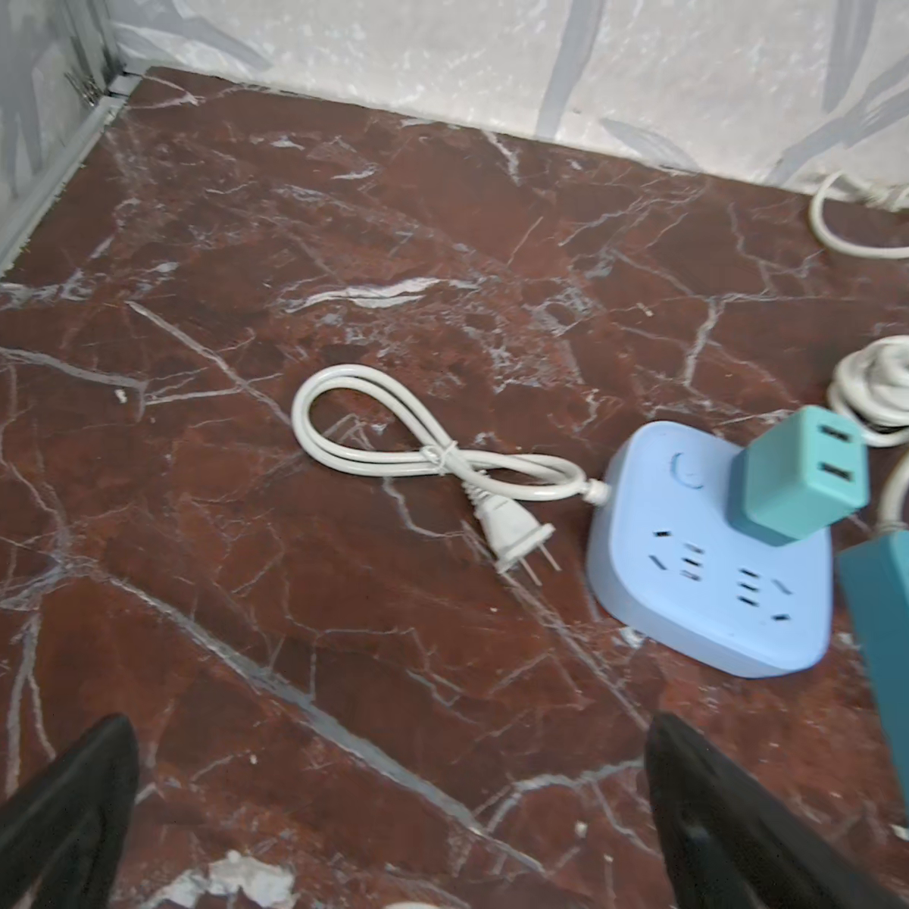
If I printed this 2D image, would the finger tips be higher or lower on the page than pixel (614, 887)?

higher

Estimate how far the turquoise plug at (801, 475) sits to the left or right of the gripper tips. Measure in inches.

right by 6.4

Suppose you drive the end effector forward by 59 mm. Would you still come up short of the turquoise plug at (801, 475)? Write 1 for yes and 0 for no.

1

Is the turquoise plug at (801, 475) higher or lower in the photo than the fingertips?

higher

